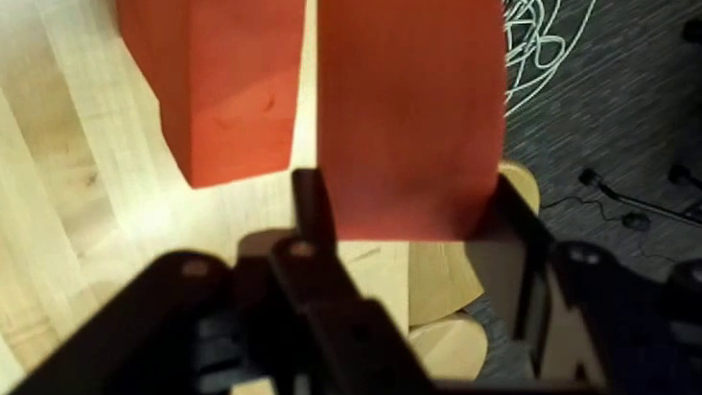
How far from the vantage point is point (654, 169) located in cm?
299.3

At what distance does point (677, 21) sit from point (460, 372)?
164.1cm

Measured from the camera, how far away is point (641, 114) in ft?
8.82

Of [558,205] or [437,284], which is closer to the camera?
[437,284]

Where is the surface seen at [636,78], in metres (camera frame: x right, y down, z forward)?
(0.983, -0.419, 2.533)

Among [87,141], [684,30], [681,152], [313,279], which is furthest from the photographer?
[681,152]

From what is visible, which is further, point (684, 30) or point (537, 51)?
point (684, 30)

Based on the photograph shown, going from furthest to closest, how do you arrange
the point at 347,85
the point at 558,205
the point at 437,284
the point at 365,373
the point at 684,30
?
the point at 558,205 → the point at 684,30 → the point at 437,284 → the point at 347,85 → the point at 365,373

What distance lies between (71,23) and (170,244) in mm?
151

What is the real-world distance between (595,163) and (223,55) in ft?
8.91

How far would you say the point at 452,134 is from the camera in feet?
0.51

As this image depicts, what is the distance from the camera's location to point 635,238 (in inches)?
126.81

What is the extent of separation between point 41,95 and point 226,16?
150mm

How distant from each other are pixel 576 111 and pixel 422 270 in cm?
153.5

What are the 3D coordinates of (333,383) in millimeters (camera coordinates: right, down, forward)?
(-2, 23, 88)

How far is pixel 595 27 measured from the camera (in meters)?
2.25

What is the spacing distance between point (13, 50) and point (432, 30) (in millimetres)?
205

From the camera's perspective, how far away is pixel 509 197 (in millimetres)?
158

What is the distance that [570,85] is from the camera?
2365 mm

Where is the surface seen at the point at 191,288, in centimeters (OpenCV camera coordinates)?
(-2.6, 1.4, 11.1)

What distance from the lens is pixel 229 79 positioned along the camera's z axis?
0.668ft

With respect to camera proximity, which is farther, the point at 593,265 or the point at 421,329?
the point at 421,329

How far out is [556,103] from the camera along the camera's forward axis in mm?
2386
